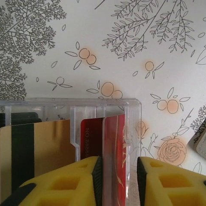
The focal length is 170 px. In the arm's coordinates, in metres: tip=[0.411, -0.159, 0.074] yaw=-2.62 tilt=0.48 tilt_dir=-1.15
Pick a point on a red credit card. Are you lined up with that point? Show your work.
Red credit card: at (113, 137)
Spot straight below the gripper: (119, 161)
Offset right in the image ~ -0.003 m
Offset up in the image ~ 0.015 m
Image right, in the arm's axes = (cos(yaw), sin(yaw)) = (cos(-2.62), sin(-2.62)) = (-0.867, -0.498)
Image up, in the arm's axes = (-sin(yaw), cos(yaw)) = (0.498, -0.867)
Move = offset right * image right + offset up * image up = -0.003 * (-0.867, -0.498) + 0.015 * (0.498, -0.867) = (0.010, -0.012) m
Target = tip + move = (0.411, -0.159) + (0.010, -0.012) = (0.421, -0.171) m
Distance to move = sqrt(0.010**2 + (-0.012)**2) = 0.016 m
Lined up (within 0.02 m)? 0.016 < 0.02, so yes
